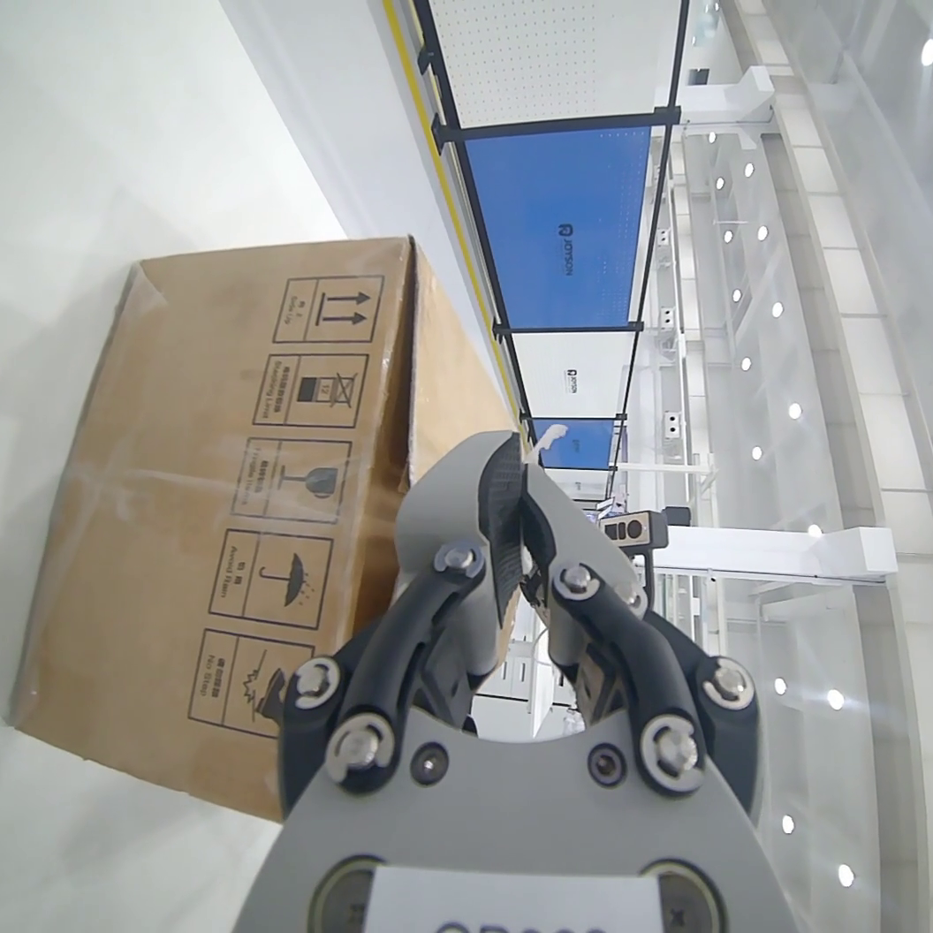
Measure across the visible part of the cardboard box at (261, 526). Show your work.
True span ≈ 23.6 cm
Endpoints: (169, 786), (362, 242)
Span in pixels = √((362 - 169)² + (786 - 242)²) = 577 px
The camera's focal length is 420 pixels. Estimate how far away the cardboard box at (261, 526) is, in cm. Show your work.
Distance from the camera = focal length × true span / span in pixels = 420 × 23.6 / 577 = 17.2 cm
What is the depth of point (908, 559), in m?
3.93
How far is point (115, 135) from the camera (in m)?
0.20
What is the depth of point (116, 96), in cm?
19.3
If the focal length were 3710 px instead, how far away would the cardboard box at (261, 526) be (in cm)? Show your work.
Distance from the camera = focal length × true span / span in pixels = 3710 × 23.6 / 577 = 151.7 cm
